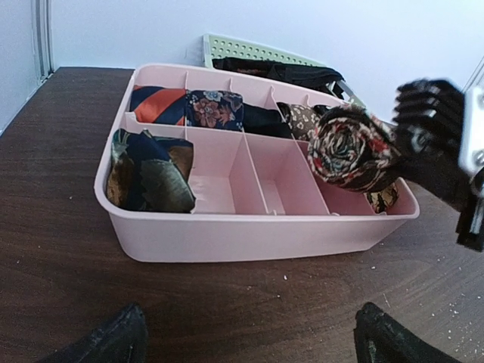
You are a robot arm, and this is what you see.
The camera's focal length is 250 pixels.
<question>If the fabric near <147, 181> were pushed directly toward the centre of the photo, which way would it move in the image, right or left?</question>
<answer>Right.</answer>
<question>With the gripper at the image centre, which of its sides is less likely to bump the fabric near <147, 181>, left or right?</question>
<answer>Right.</answer>
